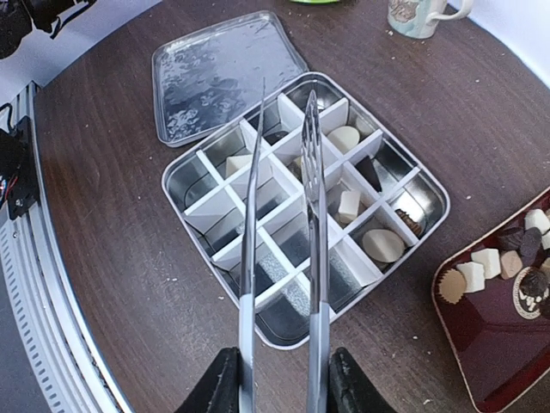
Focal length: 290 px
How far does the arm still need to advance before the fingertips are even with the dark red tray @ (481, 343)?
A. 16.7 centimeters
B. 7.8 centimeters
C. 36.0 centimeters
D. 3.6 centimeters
B
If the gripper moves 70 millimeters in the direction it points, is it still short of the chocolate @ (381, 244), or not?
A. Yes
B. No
A
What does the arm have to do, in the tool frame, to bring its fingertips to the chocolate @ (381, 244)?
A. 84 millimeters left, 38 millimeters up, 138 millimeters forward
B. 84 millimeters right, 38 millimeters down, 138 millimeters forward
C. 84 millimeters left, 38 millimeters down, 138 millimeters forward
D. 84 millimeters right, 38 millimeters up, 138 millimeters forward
B
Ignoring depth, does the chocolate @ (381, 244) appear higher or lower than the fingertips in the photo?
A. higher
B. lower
A
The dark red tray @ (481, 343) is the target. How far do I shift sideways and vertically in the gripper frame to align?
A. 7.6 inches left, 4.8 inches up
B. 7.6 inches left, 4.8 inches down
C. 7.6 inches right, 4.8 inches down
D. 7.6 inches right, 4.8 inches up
C
